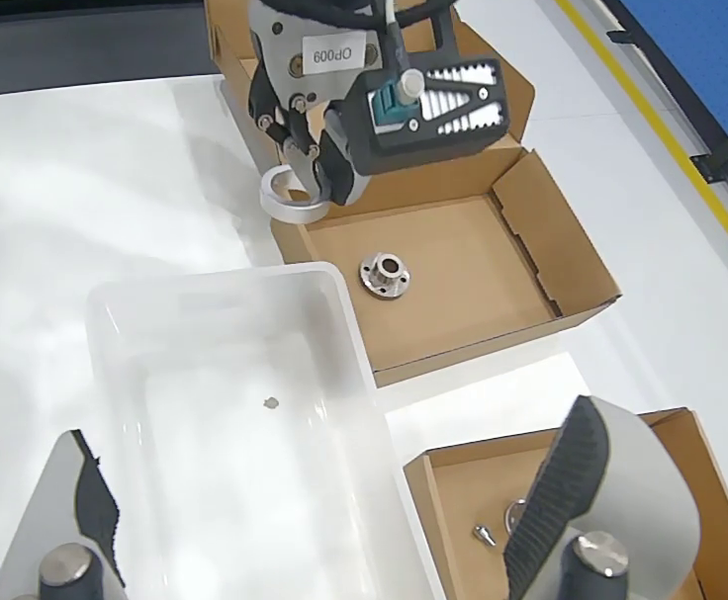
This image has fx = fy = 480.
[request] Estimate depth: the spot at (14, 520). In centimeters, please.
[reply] 32 centimeters
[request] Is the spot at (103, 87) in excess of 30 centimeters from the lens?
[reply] yes
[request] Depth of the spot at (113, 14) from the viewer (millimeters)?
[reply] 1009 millimeters
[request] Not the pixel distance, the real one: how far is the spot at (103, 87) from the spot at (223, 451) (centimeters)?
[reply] 43 centimeters
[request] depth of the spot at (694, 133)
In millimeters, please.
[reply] 1997 millimeters
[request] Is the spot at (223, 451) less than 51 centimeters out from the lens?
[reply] yes
